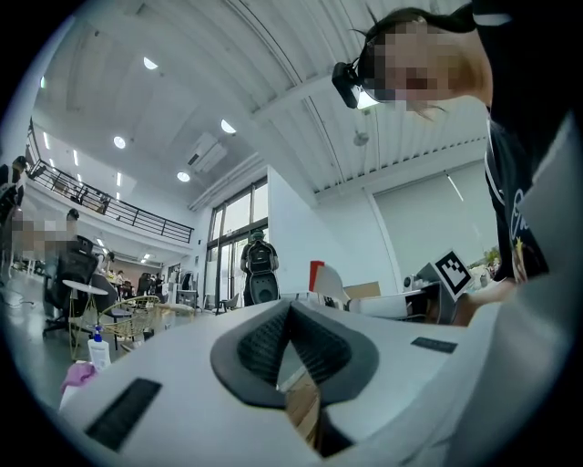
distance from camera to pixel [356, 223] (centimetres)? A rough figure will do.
Roughly 234 cm from the viewpoint.
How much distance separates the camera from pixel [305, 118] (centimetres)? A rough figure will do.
It's 140 cm away.
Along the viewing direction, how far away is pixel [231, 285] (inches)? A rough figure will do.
I'd estimate 151 in.
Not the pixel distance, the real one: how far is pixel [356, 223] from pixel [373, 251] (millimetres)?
Roughly 582 mm in a straight line.
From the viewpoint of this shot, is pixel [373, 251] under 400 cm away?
Yes.
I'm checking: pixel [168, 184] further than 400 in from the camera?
No.
